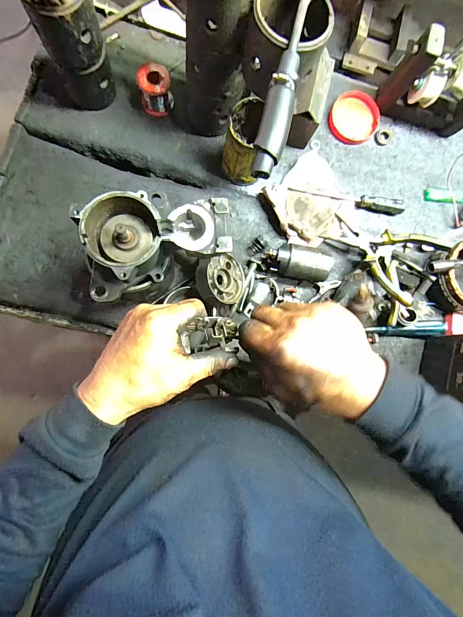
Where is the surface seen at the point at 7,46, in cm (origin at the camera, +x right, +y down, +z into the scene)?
(-86.8, -101.4, 118.2)

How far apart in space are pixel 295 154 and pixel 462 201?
0.31 metres

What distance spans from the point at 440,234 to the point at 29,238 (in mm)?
708

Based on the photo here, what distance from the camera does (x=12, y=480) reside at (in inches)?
9.13

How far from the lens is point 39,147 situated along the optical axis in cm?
47.8

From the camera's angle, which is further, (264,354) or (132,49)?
(132,49)

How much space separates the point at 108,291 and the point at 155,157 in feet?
0.89

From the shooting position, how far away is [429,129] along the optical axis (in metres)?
0.56

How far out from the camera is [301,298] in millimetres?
533

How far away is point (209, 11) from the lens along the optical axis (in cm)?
34.0

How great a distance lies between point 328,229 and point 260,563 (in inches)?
18.78

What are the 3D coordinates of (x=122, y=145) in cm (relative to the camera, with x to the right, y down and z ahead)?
(-18.2, -27.3, 51.2)

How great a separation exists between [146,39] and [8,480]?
2.147 ft

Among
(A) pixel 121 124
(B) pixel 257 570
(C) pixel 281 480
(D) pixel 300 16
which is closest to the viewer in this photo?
(B) pixel 257 570

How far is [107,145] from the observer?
51.1 cm

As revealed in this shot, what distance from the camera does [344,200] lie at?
54.4cm

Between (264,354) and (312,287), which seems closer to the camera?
(264,354)

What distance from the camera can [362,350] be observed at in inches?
11.05

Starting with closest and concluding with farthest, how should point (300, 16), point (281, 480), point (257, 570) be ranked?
point (257, 570) < point (281, 480) < point (300, 16)

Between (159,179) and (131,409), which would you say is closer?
(131,409)

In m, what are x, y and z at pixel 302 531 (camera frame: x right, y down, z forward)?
(0.051, 0.162, 0.221)

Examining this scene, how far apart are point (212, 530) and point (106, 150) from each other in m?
0.56

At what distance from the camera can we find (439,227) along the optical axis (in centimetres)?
56.5
